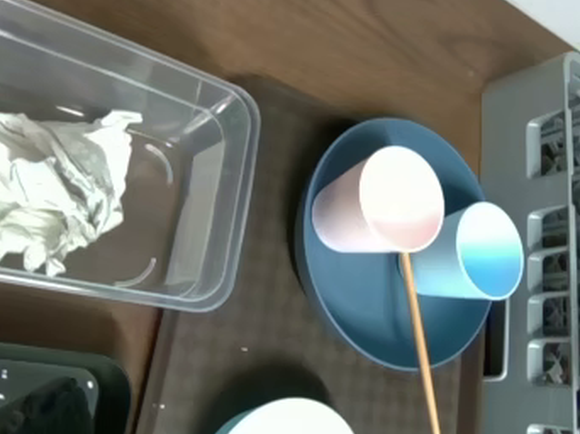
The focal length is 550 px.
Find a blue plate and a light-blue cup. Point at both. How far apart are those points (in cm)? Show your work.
Blue plate: at (353, 285), depth ≈ 45.8 cm
Light-blue cup: at (448, 270), depth ≈ 42.2 cm
Gap across the image ≈ 7.3 cm
Depth gap = 45.8 - 42.2 = 3.6 cm
Distance = √(gap across the image² + depth gap²) = √(7.3² + 3.6²) = 8.1 cm
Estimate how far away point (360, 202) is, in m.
0.37
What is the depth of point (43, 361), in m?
0.32
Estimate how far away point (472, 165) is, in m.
0.57
